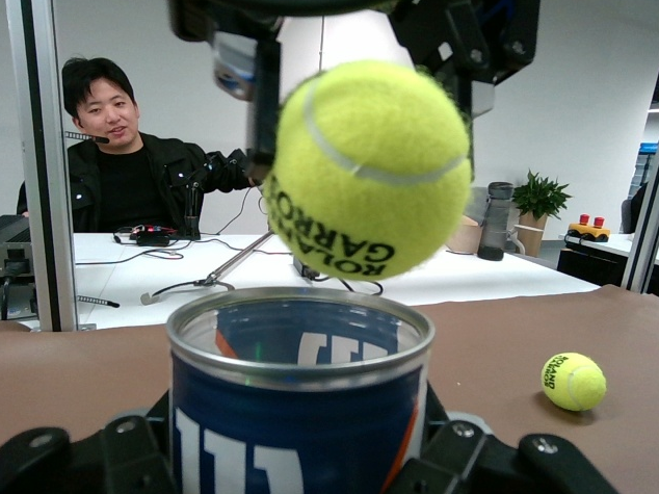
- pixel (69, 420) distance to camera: 38.9 cm
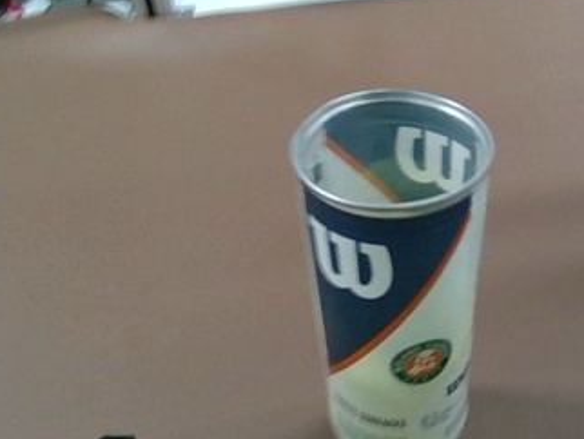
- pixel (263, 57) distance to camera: 72.6 cm
